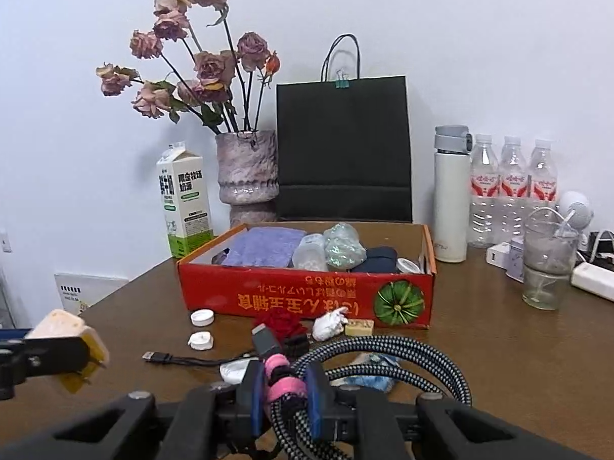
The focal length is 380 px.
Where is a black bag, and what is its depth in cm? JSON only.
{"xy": [343, 134], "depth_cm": 63.6}
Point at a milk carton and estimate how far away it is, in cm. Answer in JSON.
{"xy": [183, 186], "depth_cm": 68.5}
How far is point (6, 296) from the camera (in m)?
1.494
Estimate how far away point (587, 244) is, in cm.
58.3
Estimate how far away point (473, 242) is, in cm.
67.4
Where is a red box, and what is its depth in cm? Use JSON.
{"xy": [236, 291], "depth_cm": 47.5}
